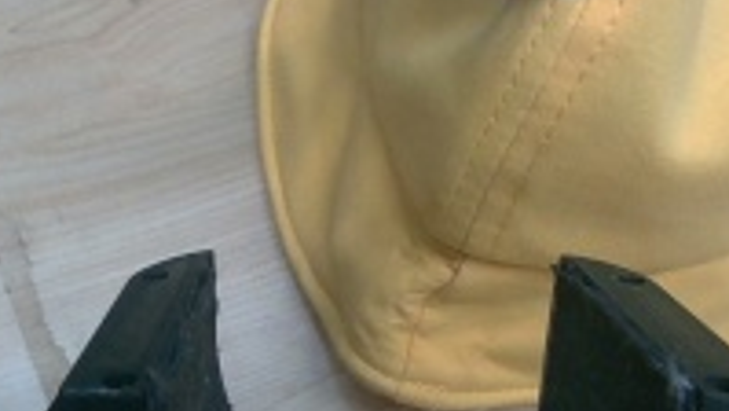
- Which one is farther, camera-wise: pixel (x=313, y=306) or the hat at (x=617, y=130)? Answer in JSON.
- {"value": "pixel (x=313, y=306)"}
- Tell me how far into the scene pixel (x=554, y=188) sits, measured from the camera. Use centimetres. Answer in JSON.
- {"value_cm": 15.6}
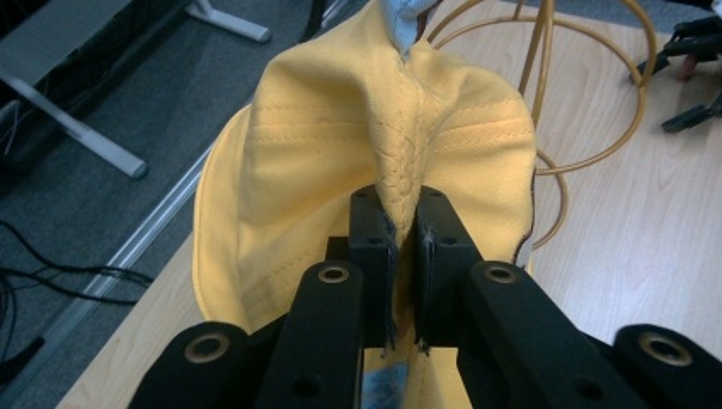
- Which one is farther, camera-wise: the cap at (x=341, y=171) or pixel (x=183, y=145)? Answer in JSON.
- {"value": "pixel (x=183, y=145)"}
- Tell me how far into the scene pixel (x=579, y=311) sits, measured from the camera. Use centimetres. Answer in JSON.
- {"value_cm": 36.4}
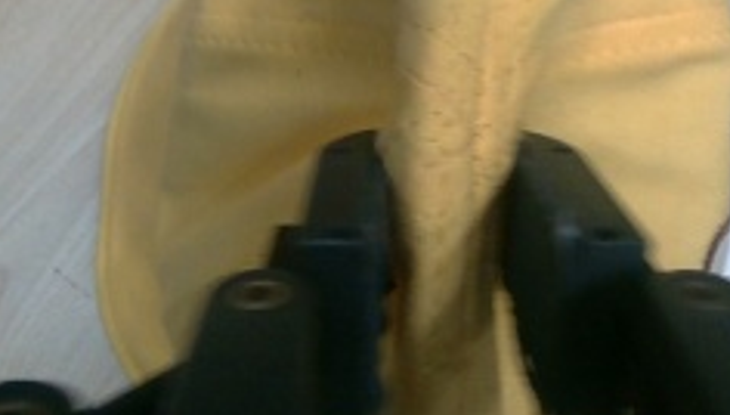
- Which one is farther, camera-wise: the yellow fabric at (x=453, y=29) or pixel (x=97, y=360)? Answer in JSON.
- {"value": "pixel (x=97, y=360)"}
- Tell me how far into the scene pixel (x=450, y=249) sits, measured from the camera. Use centimetres. Answer in JSON.
- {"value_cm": 9.1}
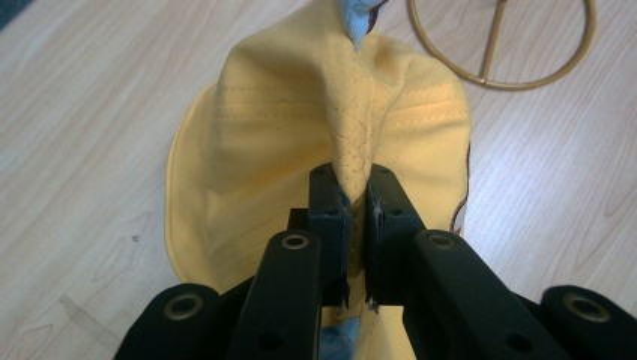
- Which one is farther, camera-wise: the yellow cloth at (x=353, y=150) or pixel (x=187, y=53)? Answer in JSON.
- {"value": "pixel (x=187, y=53)"}
- Tell me how far into the scene pixel (x=537, y=45) sits, measured from the camera. Use centimetres. Answer in JSON.
- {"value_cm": 27.4}
